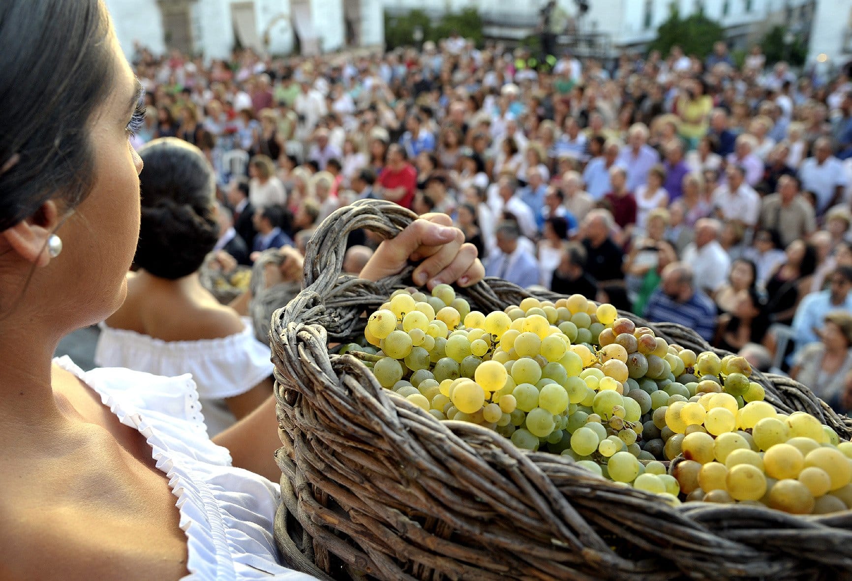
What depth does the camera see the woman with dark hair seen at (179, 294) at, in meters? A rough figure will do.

1.76 m.

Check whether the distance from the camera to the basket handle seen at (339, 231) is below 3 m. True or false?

True.

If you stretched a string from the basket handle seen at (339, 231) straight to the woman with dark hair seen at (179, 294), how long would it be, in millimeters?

637 mm.

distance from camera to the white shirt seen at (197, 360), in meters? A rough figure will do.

1.72 m.

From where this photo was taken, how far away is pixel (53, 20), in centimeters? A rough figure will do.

97 cm.

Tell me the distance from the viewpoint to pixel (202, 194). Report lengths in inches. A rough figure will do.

68 in.

